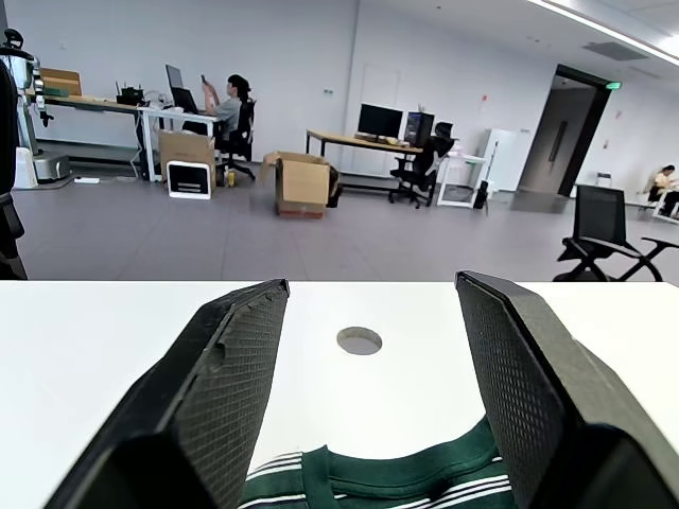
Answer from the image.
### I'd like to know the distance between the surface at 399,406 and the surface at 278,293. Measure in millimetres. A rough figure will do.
Roughly 247 mm

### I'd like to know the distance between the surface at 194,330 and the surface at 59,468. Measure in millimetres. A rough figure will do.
Roughly 261 mm

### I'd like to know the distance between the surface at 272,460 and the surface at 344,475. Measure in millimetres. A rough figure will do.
Roughly 51 mm

